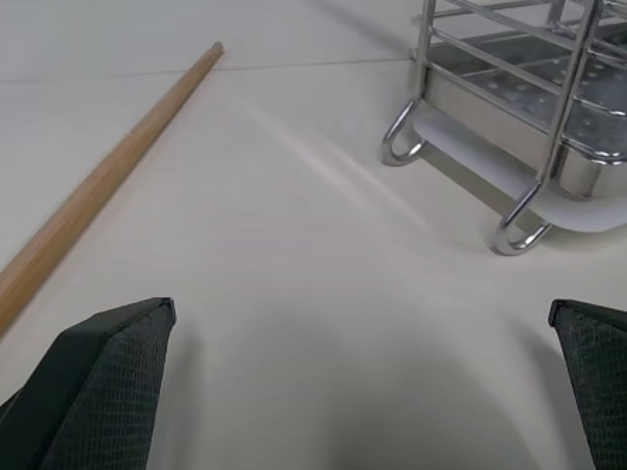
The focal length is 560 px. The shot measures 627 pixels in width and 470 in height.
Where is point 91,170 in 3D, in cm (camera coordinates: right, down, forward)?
(-7.3, -2.1, 18.5)

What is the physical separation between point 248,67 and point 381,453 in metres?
0.204

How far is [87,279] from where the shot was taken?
14.0 centimetres

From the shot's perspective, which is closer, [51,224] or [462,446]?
[462,446]

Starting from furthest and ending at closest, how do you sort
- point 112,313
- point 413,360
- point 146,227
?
1. point 146,227
2. point 413,360
3. point 112,313

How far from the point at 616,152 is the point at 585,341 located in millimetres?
65

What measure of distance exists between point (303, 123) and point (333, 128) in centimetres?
1.2

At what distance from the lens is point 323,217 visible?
0.165 metres

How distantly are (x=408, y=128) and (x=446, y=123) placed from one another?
2.2 centimetres

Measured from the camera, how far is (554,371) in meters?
0.116

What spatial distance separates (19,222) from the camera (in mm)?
160

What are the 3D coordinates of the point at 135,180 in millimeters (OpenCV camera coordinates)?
(-57, -17, 180)

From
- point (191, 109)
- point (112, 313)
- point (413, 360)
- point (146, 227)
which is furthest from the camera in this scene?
point (191, 109)

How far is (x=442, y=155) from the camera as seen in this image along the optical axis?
7.73 inches

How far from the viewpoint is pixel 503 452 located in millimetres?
100

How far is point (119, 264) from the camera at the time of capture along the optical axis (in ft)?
0.475

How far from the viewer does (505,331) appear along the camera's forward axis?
0.413ft

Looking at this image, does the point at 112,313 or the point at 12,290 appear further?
the point at 12,290

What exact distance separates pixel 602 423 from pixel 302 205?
10.6cm

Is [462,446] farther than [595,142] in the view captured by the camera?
No

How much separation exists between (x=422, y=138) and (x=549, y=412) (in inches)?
4.25

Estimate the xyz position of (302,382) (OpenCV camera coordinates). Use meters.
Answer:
(-0.002, 0.031, 0.114)

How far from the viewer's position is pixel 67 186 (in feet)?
0.579
